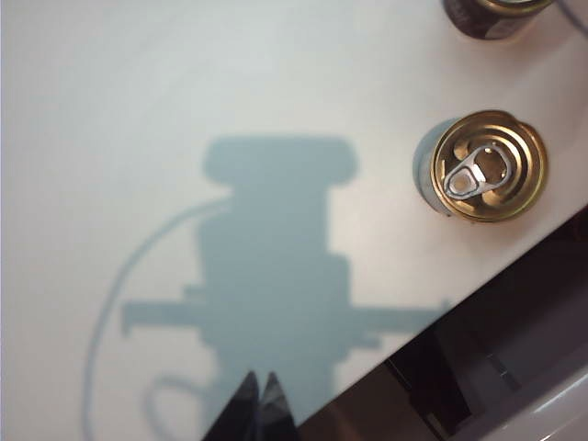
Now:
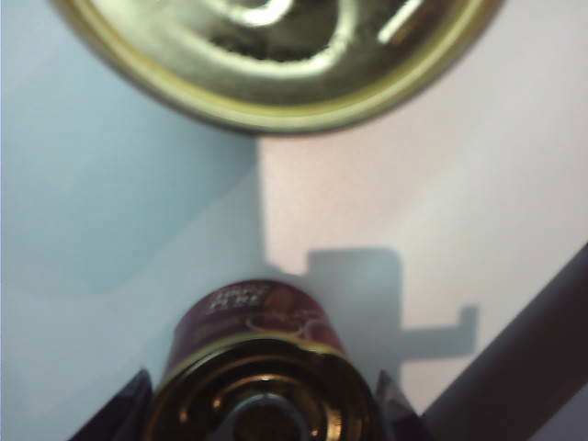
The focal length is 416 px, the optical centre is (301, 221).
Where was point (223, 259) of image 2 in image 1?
[450, 106]
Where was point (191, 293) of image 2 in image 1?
[429, 123]
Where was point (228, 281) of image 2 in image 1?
[450, 119]
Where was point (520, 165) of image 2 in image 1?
out of view
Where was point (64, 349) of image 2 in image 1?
[359, 142]
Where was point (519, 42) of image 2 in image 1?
out of view
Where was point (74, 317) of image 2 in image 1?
[369, 125]
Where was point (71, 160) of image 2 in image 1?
[390, 45]
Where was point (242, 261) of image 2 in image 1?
[460, 109]
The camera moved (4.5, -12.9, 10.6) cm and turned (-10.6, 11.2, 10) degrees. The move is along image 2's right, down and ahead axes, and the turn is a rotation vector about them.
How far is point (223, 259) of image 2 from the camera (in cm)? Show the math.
In image 1: (450, 106)
Lens distortion: small
With the camera's turn undone = (450, 106) rotated by (10.6, -11.2, -10) degrees = (342, 7)
Shift in y = 7 − 259 = -252 px
Pixels from centre = 7 − 221 = -214 px
Depth = (focal length × move down − pixels from centre × move ahead) / shift = (416 × (-12.9) − (-214) × 10.6) / (-252) = (-5366.4 − (-2268.4)) / (-252) = -3098 / (-252) = 12.3 cm
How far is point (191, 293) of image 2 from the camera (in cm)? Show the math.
In image 1: (429, 123)
Lens distortion: small
With the camera's turn undone = (429, 123) rotated by (10.6, -11.2, -10) degrees = (324, 28)
Shift in y = 28 − 293 = -265 px
Pixels from centre = 28 − 221 = -193 px
Depth = (focal length × move down − pixels from centre × move ahead) / shift = (416 × (-12.9) − (-193) × 10.6) / (-265) = (-5366.4 − (-2045.8)) / (-265) = -3320.6 / (-265) = 12.5 cm
